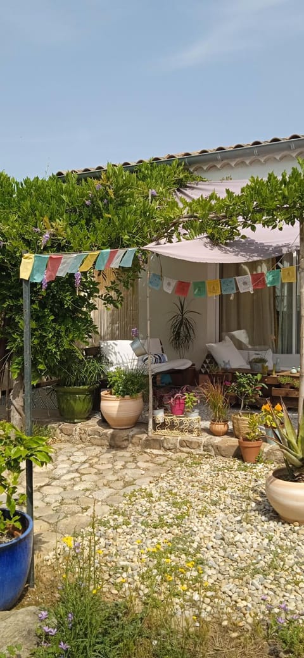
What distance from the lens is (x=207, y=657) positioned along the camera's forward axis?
7.90 feet

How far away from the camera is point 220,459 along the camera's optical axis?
217 inches

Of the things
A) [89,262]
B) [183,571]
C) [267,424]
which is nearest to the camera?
[183,571]

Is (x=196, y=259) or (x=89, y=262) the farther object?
(x=196, y=259)

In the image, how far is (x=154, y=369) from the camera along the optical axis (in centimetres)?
770

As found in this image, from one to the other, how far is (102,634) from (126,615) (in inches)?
8.9

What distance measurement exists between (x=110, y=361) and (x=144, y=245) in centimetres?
212

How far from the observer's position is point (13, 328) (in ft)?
20.1

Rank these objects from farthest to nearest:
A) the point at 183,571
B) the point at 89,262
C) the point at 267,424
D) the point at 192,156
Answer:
the point at 192,156, the point at 267,424, the point at 89,262, the point at 183,571

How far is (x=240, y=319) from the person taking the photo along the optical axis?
346 inches

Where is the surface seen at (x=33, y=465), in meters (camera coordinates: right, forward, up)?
(-1.25, 5.50, -1.44)

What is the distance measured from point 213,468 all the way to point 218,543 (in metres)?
1.62

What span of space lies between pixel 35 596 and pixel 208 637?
1019mm

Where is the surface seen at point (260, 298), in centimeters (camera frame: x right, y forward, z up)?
(178, 853, 49)

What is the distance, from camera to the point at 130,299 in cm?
900

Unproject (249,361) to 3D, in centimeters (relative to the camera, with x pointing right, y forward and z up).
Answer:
(149, 800, -50)

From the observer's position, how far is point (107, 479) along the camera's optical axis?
505 cm

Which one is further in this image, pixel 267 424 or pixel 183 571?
pixel 267 424

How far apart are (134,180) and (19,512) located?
410cm

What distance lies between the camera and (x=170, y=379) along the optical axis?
829 centimetres

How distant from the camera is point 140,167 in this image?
717 cm

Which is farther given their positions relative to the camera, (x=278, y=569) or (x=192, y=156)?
(x=192, y=156)

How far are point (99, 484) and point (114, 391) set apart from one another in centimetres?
146
